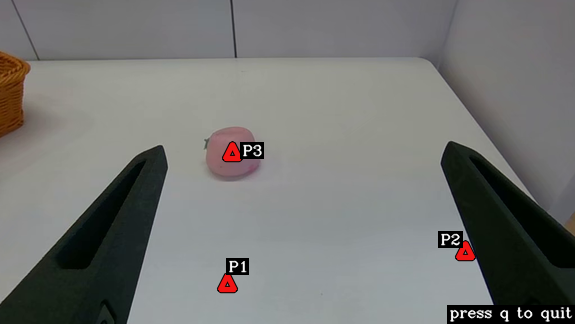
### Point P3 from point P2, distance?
~26.8 centimetres

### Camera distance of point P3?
Roughly 42.2 centimetres from the viewpoint.

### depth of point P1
Its depth is about 32.9 centimetres.

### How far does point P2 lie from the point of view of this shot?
Looks like 37.7 centimetres.

